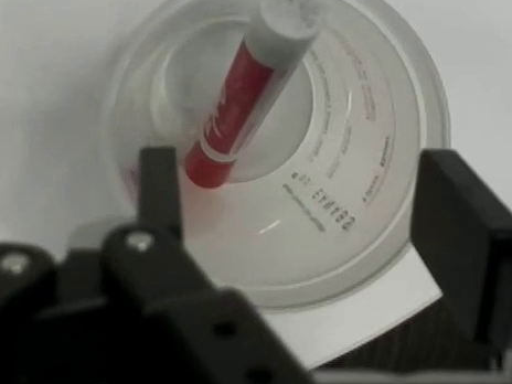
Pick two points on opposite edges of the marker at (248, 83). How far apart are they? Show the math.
Actual size ≈ 1.6 cm
Endpoints: (227, 71), (275, 100)
Apparent size = √((275 − 227)² + (100 − 71)²) = 56 px
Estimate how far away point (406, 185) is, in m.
0.226
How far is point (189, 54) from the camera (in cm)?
30.9
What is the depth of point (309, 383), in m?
0.088
